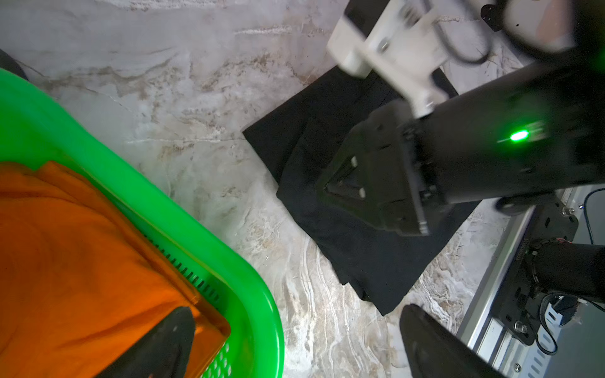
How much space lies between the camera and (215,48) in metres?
0.228

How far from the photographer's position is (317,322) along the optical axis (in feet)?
0.741

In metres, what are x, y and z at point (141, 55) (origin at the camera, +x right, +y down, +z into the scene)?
(-0.157, -0.130, 0.211)

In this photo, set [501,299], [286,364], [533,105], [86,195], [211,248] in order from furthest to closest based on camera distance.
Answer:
[501,299] → [286,364] → [86,195] → [211,248] → [533,105]

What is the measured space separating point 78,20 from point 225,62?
0.134 metres

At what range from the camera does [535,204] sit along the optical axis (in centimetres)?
9.5

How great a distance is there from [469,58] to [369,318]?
37.0 cm

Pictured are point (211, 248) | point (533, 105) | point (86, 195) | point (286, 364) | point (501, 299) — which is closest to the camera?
point (533, 105)

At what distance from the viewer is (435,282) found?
26.6 cm

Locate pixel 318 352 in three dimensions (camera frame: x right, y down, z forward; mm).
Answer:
(20, 155, 223)

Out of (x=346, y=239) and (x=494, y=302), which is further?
(x=494, y=302)

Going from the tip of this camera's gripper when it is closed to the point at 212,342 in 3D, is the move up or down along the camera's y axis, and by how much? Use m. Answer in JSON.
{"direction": "down", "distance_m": 0.065}

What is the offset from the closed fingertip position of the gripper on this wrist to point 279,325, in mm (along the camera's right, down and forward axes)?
(-14, 39, 60)

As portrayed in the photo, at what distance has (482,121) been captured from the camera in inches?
3.75

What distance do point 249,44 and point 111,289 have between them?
0.842 feet

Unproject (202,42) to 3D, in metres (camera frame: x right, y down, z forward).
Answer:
(-0.104, -0.152, 0.226)

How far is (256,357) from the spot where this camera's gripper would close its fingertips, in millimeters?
88

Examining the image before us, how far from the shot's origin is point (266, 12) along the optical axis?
0.808 feet

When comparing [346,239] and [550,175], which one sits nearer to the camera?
[550,175]

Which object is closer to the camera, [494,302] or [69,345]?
[69,345]

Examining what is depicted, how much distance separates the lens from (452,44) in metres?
0.306

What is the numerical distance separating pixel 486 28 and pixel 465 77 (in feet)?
0.321

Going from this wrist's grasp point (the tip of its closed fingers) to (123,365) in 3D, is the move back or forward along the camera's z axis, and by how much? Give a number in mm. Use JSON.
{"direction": "back", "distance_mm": 35}

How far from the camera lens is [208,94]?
222 millimetres

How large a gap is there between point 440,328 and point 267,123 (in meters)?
0.209

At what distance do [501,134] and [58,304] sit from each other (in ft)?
0.976

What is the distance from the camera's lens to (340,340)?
9.05 inches
